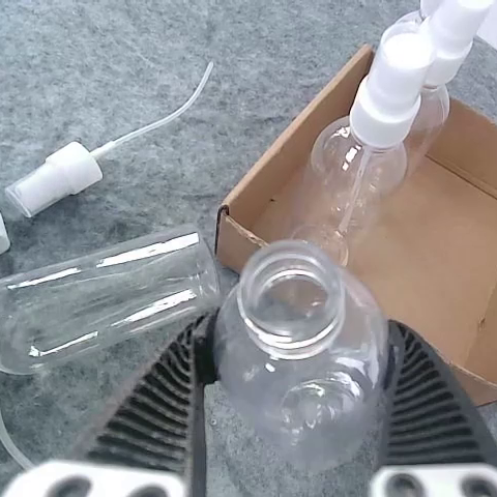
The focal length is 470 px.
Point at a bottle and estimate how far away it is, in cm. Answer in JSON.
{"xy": [38, 318], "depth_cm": 21.8}
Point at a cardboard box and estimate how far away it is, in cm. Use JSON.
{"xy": [457, 261], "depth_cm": 29.9}
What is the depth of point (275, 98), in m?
0.332
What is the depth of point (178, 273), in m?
0.248
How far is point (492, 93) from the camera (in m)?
0.396
